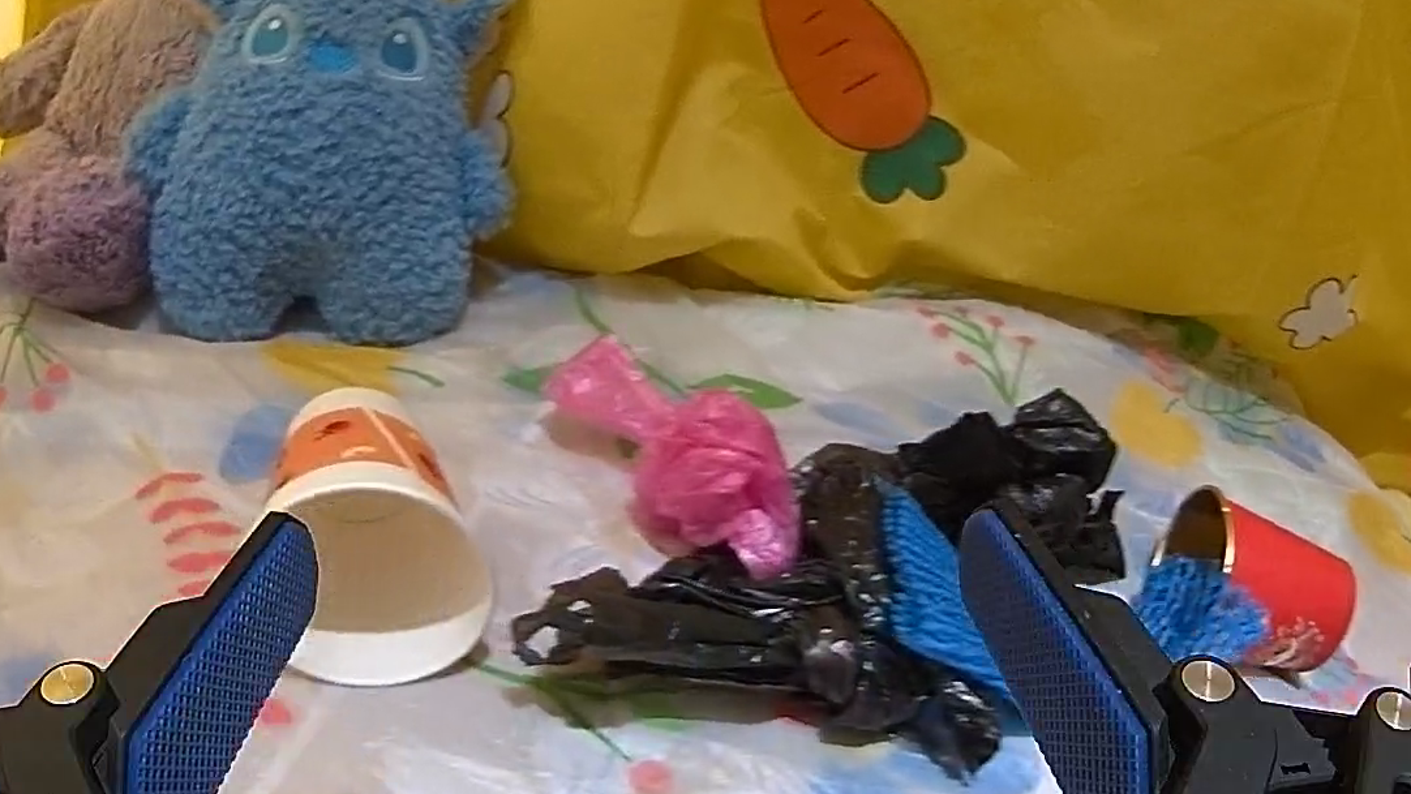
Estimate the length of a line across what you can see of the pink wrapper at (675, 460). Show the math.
Actual size ~ 5.5 cm
Edges: (644, 527), (708, 390)
Size in the image = sqrt((708 - 644)**2 + (527 - 390)**2) = 151 px
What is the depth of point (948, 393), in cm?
39.1
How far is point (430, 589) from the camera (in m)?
0.21
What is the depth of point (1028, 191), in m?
0.42
